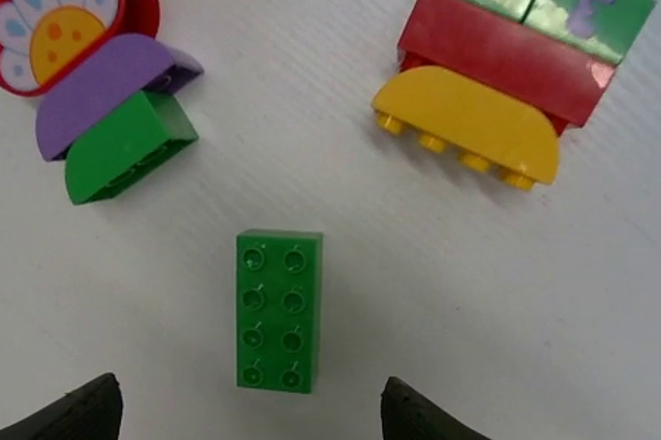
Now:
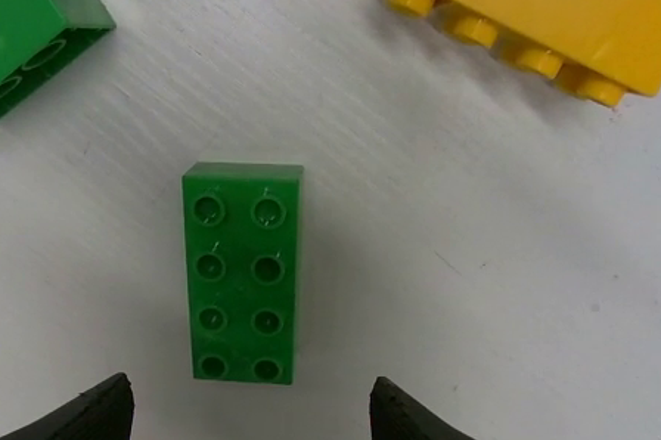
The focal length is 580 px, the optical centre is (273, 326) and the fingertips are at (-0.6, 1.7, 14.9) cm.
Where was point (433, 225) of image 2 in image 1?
[418, 276]
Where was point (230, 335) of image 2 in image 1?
[265, 351]
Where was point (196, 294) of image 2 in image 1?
[242, 320]
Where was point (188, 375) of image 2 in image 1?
[233, 383]
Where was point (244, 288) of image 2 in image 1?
[276, 315]
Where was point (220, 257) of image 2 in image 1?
[260, 293]
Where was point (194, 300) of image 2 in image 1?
[240, 325]
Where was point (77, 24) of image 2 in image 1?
[175, 136]
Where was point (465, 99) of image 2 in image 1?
[438, 188]
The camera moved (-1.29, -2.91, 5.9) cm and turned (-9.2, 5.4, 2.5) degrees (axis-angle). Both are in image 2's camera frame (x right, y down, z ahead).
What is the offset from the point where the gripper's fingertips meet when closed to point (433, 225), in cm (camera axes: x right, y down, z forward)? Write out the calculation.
Match in image 1: (418, 276)
Lens distortion: small
Corrected for the turn = (418, 276) rotated by (9.2, -5.4, -2.5) degrees = (360, 177)
Shift in x = 360 - 433 = -73 px
Pixels from centre = 360 - 273 = 87 px
Depth = (focal length * move right - pixels from centre * move ahead) / shift = (580 * (-1.29) - 87 * 5.9) / (-73) = (-748.2 - 513.3) / (-73) = -1261.5 / (-73) = 17.3 cm
Right of the camera = (x - centre x) * depth / focal length = (433 - 273) * 17.3 / 580 = 4.8 cm
Down from the camera = (y - centre y) * depth / focal length = (225 - 326) * 17.3 / 580 = -3.0 cm
From the fingertips = (right, down, depth) - fingertips = (4.8, -3.0, 17.3) - (-0.6, 1.7, 14.9) = (5.4, -4.7, 2.4) cm
Between the fingers? no
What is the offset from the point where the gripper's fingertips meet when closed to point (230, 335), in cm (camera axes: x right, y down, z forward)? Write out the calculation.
Match in image 1: (265, 351)
Lens distortion: small
Corrected for the turn = (265, 351) rotated by (9.2, -5.4, -2.5) degrees = (209, 259)
Shift in y = 259 - 335 = -76 px
Pixels from centre = 259 - 326 = -67 px
Depth = (focal length * move down - pixels from centre * move ahead) / shift = (580 * (-2.91) - (-67) * 5.9) / (-76) = (-1687.8 - (-395.3)) / (-76) = -1292.5 / (-76) = 17.0 cm
Right of the camera = (x - centre x) * depth / focal length = (230 - 273) * 17.0 / 580 = -1.3 cm
Down from the camera = (y - centre y) * depth / focal length = (335 - 326) * 17.0 / 580 = 0.3 cm
From the fingertips = (right, down, depth) - fingertips = (-1.3, 0.3, 17.0) - (-0.6, 1.7, 14.9) = (-0.7, -1.4, 2.1) cm
Between the fingers? no
